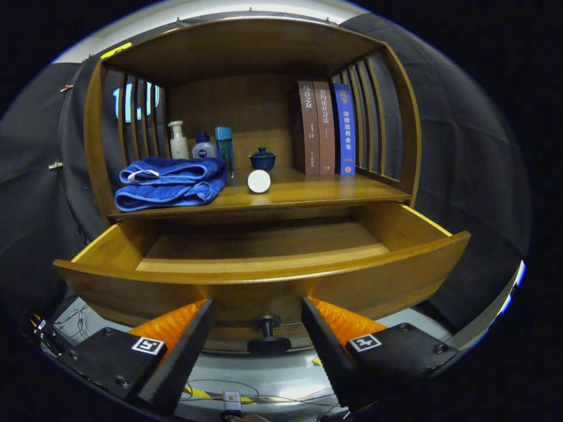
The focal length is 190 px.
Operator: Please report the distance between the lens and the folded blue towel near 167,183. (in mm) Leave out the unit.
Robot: 249
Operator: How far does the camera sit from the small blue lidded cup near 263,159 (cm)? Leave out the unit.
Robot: 44.8
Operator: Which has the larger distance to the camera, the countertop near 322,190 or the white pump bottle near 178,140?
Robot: white pump bottle
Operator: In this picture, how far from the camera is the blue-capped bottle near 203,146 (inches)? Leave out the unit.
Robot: 16.7
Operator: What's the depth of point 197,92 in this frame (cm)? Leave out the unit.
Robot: 44.3
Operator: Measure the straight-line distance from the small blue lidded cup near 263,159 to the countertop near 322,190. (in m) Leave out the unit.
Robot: 0.200
